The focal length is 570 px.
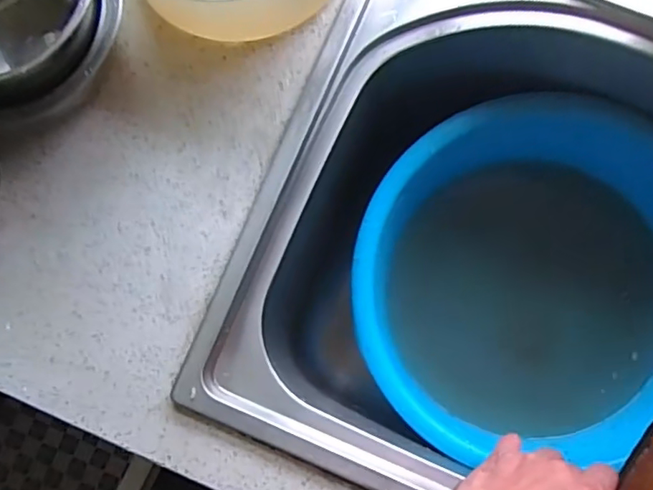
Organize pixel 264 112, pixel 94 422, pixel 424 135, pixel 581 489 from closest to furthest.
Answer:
pixel 581 489, pixel 94 422, pixel 264 112, pixel 424 135

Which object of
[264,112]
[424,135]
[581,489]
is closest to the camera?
[581,489]

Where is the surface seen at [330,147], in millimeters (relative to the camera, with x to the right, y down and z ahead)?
(3, -73, 468)

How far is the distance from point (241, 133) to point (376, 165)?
0.13 m

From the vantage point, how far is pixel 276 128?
0.47 m

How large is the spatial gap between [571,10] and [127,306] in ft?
1.34

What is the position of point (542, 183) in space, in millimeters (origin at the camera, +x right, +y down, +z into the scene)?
(213, -57, 576)

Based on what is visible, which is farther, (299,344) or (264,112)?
(299,344)

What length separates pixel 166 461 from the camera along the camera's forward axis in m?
0.41

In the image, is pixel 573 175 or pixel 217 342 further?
pixel 573 175

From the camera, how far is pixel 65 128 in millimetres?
481

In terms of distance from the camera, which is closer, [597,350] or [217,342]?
[217,342]

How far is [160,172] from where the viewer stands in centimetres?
46.5

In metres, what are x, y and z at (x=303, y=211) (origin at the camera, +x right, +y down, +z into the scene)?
(-0.018, -0.023, 0.458)

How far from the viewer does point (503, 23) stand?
47.6cm

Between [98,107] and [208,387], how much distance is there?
9.59 inches

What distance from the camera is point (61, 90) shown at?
43.2 centimetres

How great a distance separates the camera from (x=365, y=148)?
1.676ft

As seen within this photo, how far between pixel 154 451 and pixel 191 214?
18.4 centimetres

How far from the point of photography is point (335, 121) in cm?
46.7

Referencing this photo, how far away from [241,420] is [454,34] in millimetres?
343

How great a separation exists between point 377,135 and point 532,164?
173 millimetres

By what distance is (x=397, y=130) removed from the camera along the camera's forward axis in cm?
52.0
